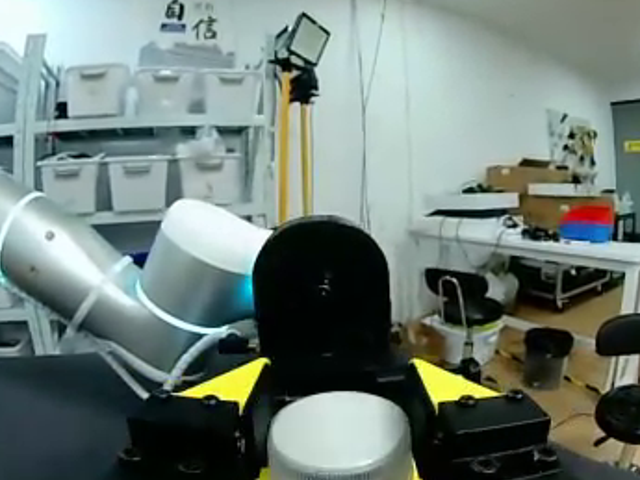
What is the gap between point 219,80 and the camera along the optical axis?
1.657 meters

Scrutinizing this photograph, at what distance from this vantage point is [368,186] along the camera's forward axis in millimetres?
2455

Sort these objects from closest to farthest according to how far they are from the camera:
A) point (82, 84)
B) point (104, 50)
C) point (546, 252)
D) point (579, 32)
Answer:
point (82, 84), point (546, 252), point (104, 50), point (579, 32)

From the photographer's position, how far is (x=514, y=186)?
2.646 meters

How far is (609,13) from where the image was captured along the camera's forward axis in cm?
211.4

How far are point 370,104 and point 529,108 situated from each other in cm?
172.8

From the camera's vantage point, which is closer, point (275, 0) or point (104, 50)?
point (104, 50)

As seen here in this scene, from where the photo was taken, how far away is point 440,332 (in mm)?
1975

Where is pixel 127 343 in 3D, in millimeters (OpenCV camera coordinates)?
(-169, 90, 303)

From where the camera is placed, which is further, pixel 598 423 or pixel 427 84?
pixel 427 84

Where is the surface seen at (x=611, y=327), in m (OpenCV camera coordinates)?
(0.908, 0.282, 0.957)

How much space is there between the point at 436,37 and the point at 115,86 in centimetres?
228.0

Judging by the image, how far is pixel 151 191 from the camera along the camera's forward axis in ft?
5.026

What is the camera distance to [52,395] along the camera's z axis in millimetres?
400

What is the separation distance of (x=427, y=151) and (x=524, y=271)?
1.206 metres

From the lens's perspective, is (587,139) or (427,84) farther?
(587,139)

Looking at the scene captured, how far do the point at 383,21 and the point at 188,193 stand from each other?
1.836 metres

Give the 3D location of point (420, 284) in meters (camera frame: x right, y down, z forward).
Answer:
(0.704, 0.316, 2.687)

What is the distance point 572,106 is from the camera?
3340mm

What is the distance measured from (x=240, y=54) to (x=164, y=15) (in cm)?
53.2

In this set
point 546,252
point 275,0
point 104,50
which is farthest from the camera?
point 275,0

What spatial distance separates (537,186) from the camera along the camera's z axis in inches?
100.85

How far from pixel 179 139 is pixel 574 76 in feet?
13.190
